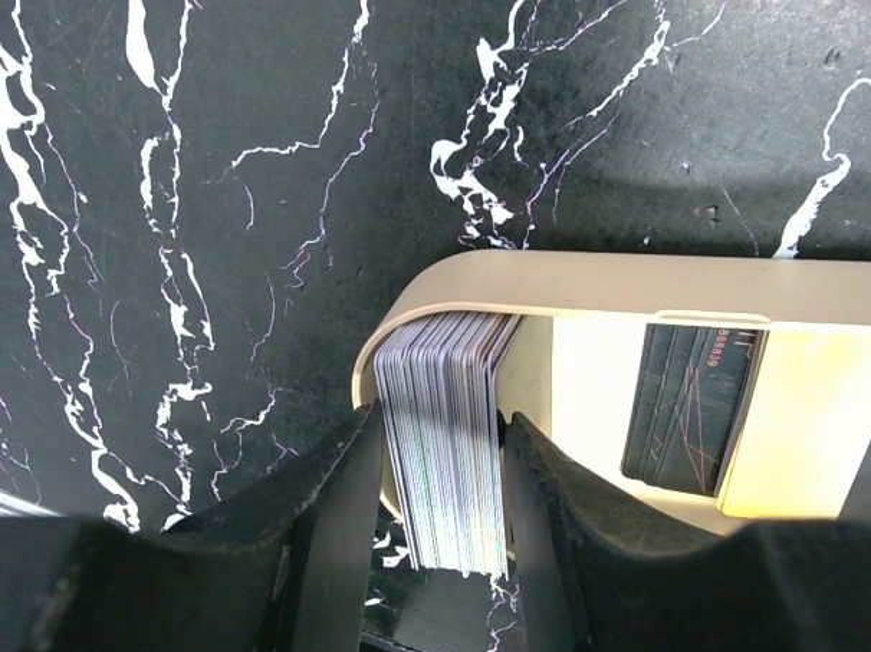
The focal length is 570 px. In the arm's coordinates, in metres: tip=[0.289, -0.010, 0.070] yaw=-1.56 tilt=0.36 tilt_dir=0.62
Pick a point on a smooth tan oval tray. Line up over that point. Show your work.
Smooth tan oval tray: at (694, 290)
Where the gripper would land: (442, 419)
Gap right in the picture ≈ 0.059 m
Gap up in the picture ≈ 0.033 m
Picture right, in the arm's axes = (cos(yaw), sin(yaw)) = (cos(-1.56), sin(-1.56)) = (0.011, -1.000)
Picture up, in the arm's axes = (-sin(yaw), cos(yaw)) = (1.000, 0.011)
Move = gap right · picture right + gap up · picture up = 0.059 · (0.011, -1.000) + 0.033 · (1.000, 0.011) = (0.034, -0.059) m
New position = tip + move = (0.289, -0.010) + (0.034, -0.059) = (0.323, -0.069) m
Distance to move = √(0.034² + (-0.059)²) = 0.068 m
Lined up before moving (within 0.02 m)? 0.068 ≥ 0.02, so no
